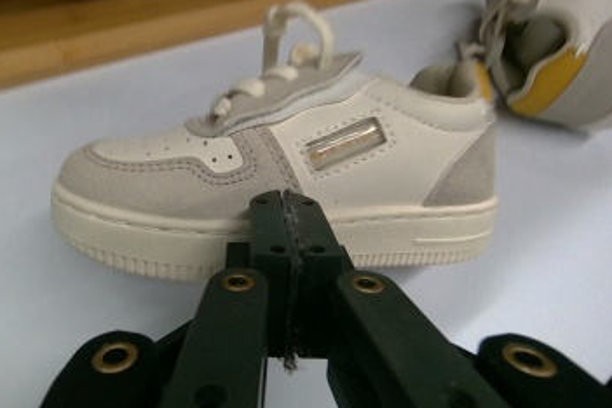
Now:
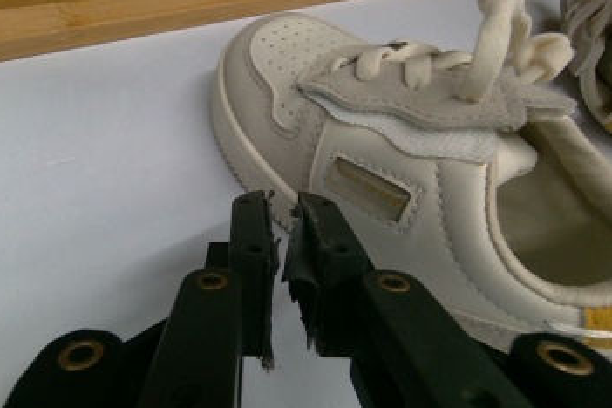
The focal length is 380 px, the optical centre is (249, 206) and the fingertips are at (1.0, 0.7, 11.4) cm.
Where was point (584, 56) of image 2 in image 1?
[490, 50]
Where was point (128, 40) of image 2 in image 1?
[110, 66]
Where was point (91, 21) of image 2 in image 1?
[80, 54]
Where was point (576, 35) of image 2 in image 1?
[484, 34]
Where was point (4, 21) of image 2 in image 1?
[16, 58]
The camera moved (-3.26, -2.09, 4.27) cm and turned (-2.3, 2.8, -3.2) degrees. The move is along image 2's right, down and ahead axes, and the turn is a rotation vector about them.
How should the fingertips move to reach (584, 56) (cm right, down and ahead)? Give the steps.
Match in image 1: (490, 50)
Lens distortion: small
Without the rotation = (490, 50) rotated by (2.3, -2.8, 3.2) degrees = (477, 50)
Parallax in x = 477 - 584 = -107 px
Pixels from centre = 477 - 249 = 228 px
Depth = (focal length × move right - pixels from centre × move ahead) / parallax = (380 × (-3.26) - 228 × 4.27) / (-107) = (-1238.8 - 973.56) / (-107) = -2212.36 / (-107) = 20.7 cm
Right of the camera ≈ 18.5 cm
Down from the camera ≈ -8.2 cm
From the fingertips = (right, down, depth) - fingertips = (18.5, -8.2, 20.7) - (1.0, 0.7, 11.4) = (17.5, -8.9, 9.3) cm
Between the fingers? no
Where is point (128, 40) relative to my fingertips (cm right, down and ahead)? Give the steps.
Match in image 1: (110, 66)
Lens distortion: small
Without the rotation = (110, 66) rotated by (2.3, -2.8, 3.2) degrees = (95, 37)
Parallax in x = 95 - 128 = -33 px
Pixels from centre = 95 - 249 = -154 px
Depth = (focal length × move right - pixels from centre × move ahead) / parallax = (380 × (-3.26) - (-154) × 4.27) / (-33) = (-1238.8 - (-657.58)) / (-33) = -581.22 / (-33) = 17.6 cm
Right of the camera = (x - centre x) × depth / focal length = (128 - 249) × 17.6 / 380 = -5.6 cm
Down from the camera = (y - centre y) × depth / focal length = (40 - 206) × 17.6 / 380 = -7.7 cm
From the fingertips = (right, down, depth) - fingertips = (-5.6, -7.7, 17.6) - (1.0, 0.7, 11.4) = (-6.6, -8.4, 6.2) cm
Between the fingers? no
